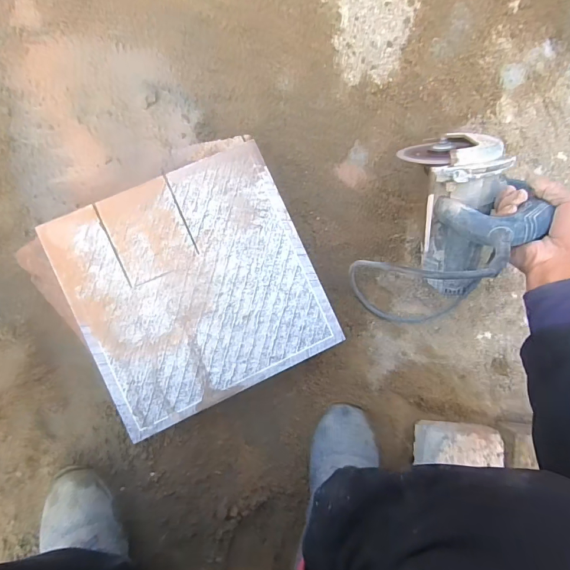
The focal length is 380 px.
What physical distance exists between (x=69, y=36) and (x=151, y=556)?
2.458 feet

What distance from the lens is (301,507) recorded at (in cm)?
56.3

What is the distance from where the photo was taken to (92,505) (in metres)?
0.49

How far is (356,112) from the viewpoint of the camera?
0.61 m

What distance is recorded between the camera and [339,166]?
602 mm

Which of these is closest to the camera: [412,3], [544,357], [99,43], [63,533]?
[544,357]

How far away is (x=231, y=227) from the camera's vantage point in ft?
1.65

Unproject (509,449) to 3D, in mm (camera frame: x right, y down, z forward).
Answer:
(330, 243, 561)

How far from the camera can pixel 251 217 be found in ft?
1.67

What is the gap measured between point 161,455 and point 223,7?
676 mm

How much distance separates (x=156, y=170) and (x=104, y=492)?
452mm

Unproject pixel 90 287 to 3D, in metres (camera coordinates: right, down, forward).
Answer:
(-0.246, 0.003, 0.481)

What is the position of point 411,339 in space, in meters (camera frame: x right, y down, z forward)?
(0.198, 0.085, 0.596)

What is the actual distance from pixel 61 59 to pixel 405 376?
691 millimetres

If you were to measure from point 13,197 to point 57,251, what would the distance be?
14.1cm

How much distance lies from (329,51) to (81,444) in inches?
27.25

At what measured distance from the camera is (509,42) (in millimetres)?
639

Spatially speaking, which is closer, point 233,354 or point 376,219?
point 233,354

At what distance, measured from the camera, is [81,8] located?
558mm

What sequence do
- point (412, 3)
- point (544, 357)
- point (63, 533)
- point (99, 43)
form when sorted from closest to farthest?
point (544, 357) → point (63, 533) → point (99, 43) → point (412, 3)

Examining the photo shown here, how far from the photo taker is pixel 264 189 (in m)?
0.51

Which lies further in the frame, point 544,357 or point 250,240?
point 250,240

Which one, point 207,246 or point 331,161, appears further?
point 331,161
